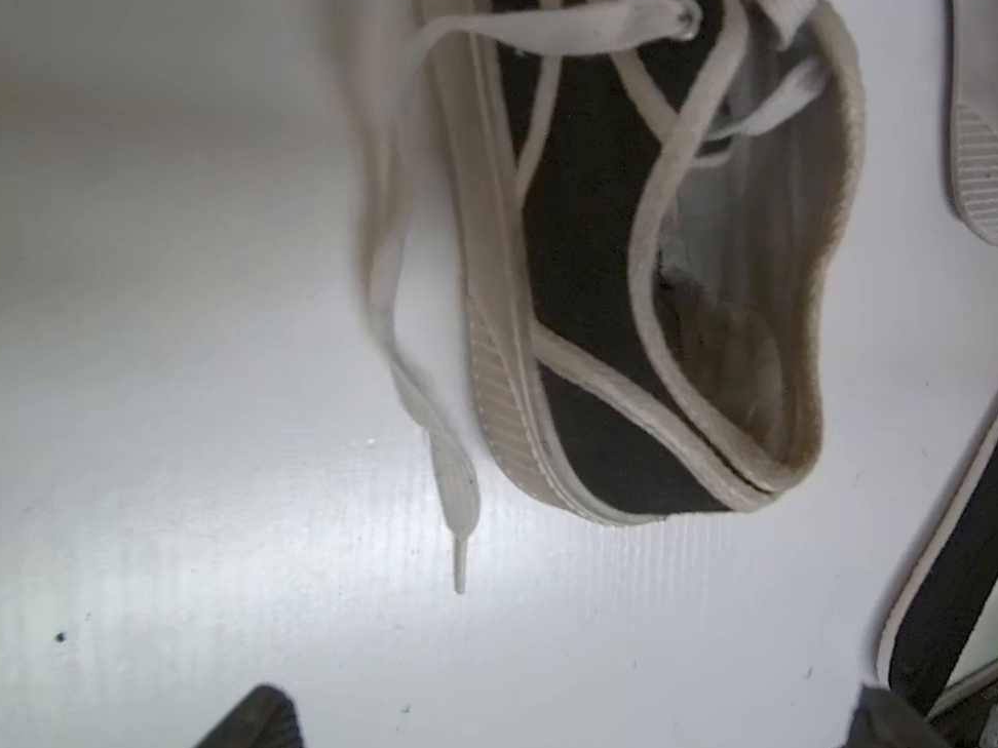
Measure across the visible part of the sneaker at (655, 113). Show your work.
Real size ≈ 9.8 cm
Endpoints: (446, 127), (861, 100)
Size in the image = sqrt((861 - 446)^2 + (127 - 100)^2) = 416 px
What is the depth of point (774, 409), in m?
0.178
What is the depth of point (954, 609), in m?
0.368
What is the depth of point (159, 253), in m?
0.159
